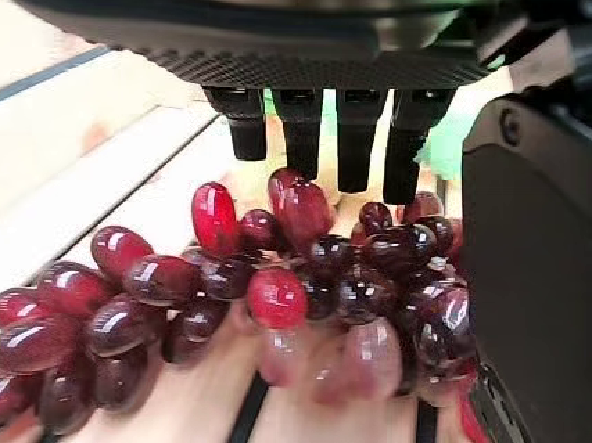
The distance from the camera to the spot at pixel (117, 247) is 16.9 cm.
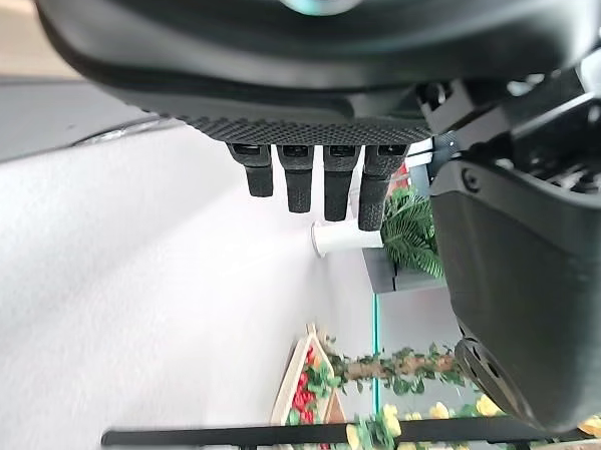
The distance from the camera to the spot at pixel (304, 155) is 12.8 cm.
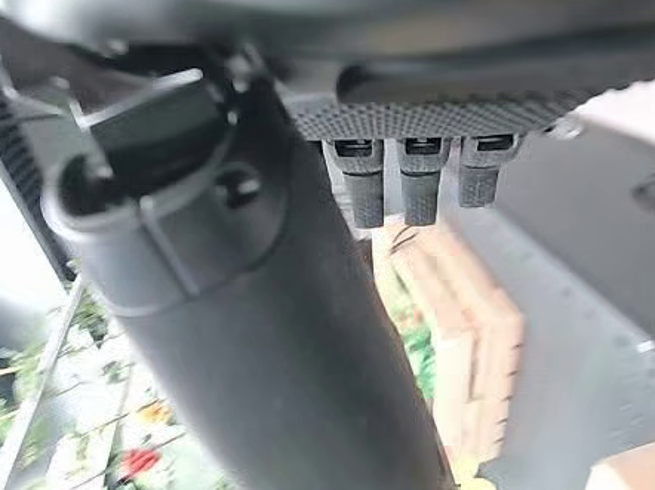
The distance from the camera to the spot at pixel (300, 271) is 5.9 cm.
